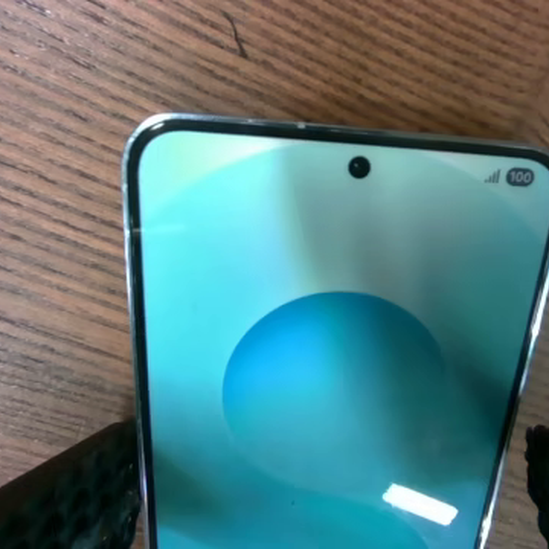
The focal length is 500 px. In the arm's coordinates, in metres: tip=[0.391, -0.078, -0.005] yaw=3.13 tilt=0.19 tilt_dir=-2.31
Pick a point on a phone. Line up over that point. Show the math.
Phone: pixel (340, 249)
Where the gripper would land: (339, 450)
Error right in the picture ≈ 0.000 m
Error up in the picture ≈ 0.042 m
Picture right, in the arm's axes = (cos(yaw), sin(yaw)) = (cos(3.13), sin(3.13)) = (-1.000, 0.012)
Picture up, in the arm's axes = (-sin(yaw), cos(yaw)) = (-0.012, -1.000)
Move = error right × picture right + error up × picture up = 0.000 × (-1.000, 0.012) + 0.042 × (-0.012, -1.000) = (-0.001, -0.042) m
Target = tip + move = (0.391, -0.078) + (-0.001, -0.042) = (0.390, -0.120) m
Length of the move = √((-0.001)² + (-0.042)²) = 0.042 m
Lined up before the move (within 0.02 m)? 0.042 ≥ 0.02, so no
